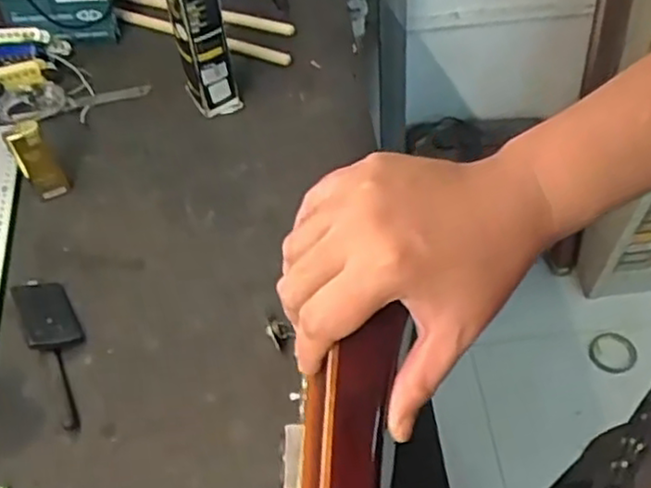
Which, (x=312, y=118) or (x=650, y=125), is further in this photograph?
(x=312, y=118)

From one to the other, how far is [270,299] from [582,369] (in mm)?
993

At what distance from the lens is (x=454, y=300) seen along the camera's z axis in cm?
36.4

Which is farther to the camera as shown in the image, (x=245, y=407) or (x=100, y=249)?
(x=100, y=249)

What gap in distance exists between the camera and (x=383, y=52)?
1344 millimetres

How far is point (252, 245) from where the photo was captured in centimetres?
78.7

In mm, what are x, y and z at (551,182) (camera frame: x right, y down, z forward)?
(120, -32, 375)

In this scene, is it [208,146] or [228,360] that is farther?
[208,146]

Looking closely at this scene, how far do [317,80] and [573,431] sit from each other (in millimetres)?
970

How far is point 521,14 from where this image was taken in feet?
4.361

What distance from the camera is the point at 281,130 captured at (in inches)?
34.87

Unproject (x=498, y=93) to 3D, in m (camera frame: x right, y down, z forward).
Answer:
(0.357, -0.311, 1.453)

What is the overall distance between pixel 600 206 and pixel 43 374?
54.7cm

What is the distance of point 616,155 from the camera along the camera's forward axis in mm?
377

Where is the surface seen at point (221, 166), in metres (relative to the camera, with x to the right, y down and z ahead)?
(-0.126, -0.094, 0.854)

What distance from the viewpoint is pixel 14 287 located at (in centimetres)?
72.6

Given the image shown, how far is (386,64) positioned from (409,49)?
0.052m

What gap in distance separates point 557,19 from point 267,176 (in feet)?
2.576

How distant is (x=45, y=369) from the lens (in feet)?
2.277

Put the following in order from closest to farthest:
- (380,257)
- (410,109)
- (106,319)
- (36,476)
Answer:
(380,257) < (36,476) < (106,319) < (410,109)

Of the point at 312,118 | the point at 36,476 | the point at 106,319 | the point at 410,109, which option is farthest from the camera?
the point at 410,109

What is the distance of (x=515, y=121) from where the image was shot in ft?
4.987

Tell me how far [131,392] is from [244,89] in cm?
40.4
